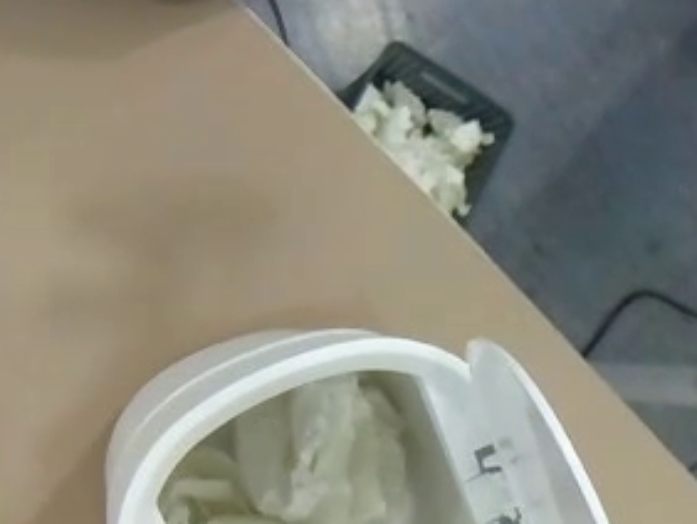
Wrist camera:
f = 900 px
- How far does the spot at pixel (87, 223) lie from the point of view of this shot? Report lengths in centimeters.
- Roughly 36.6 centimeters.
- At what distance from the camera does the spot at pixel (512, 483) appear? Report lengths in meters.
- That's 0.268 meters.
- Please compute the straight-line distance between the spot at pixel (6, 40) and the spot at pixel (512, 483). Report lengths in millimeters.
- approx 271 millimeters
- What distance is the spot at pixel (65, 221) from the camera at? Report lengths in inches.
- That's 14.3 inches.
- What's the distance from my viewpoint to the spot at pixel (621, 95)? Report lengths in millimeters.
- 1463 millimeters or so.
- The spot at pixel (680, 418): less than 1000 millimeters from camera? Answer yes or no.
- No
